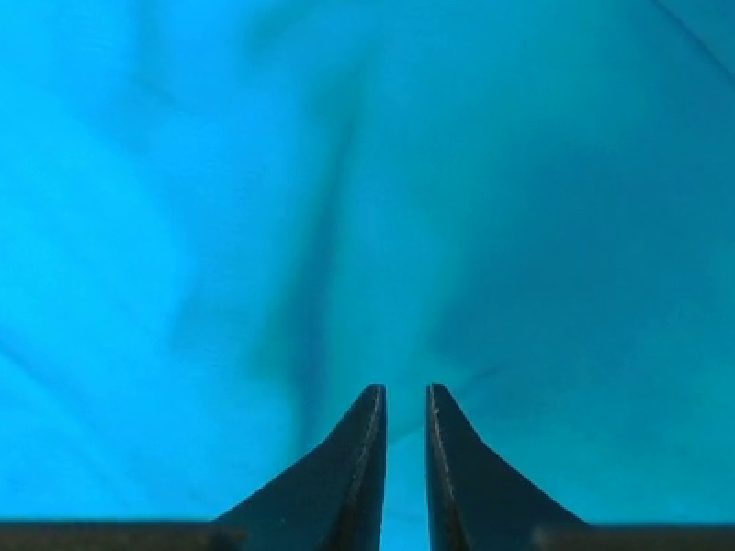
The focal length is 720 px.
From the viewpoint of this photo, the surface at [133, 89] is 17.4 cm away.
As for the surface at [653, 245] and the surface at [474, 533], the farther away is the surface at [653, 245].
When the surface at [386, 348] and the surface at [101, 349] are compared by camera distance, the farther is the surface at [101, 349].
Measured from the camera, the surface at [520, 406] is 16.6 cm away.
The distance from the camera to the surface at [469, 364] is 16.7 cm.
